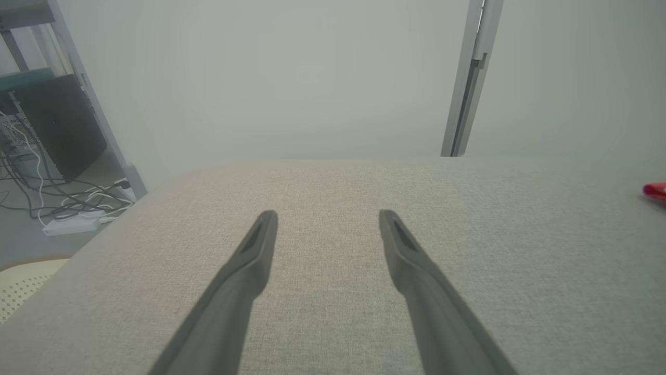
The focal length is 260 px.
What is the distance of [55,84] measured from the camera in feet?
3.624

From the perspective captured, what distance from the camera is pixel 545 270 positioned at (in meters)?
0.202

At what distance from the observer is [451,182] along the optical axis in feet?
1.087

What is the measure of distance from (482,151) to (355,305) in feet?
2.195

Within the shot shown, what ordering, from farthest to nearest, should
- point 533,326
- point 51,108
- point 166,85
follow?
1. point 51,108
2. point 166,85
3. point 533,326

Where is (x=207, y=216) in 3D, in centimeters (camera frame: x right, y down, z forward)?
(-14.5, 4.2, 29.7)

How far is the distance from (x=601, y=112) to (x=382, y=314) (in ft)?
2.754

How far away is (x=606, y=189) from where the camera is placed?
0.307 metres

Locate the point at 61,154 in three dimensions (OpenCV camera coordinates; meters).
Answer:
(-1.222, -0.119, 1.093)

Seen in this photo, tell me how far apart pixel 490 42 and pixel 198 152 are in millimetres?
792

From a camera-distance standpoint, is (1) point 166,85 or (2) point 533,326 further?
(1) point 166,85

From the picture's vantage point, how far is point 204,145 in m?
0.710

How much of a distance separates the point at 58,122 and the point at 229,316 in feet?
5.346

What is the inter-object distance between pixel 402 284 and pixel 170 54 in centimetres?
72.5

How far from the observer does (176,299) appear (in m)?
0.201

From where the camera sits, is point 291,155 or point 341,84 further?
point 291,155

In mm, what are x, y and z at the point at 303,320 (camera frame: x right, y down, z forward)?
(-20, 99, 179)

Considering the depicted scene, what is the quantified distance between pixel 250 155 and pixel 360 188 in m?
0.478

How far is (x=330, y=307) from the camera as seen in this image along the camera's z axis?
18.6cm

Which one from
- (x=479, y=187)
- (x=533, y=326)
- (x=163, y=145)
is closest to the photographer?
(x=533, y=326)

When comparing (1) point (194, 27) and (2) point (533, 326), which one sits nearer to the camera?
(2) point (533, 326)

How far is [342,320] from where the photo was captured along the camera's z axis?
17.8cm

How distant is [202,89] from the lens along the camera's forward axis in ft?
2.055
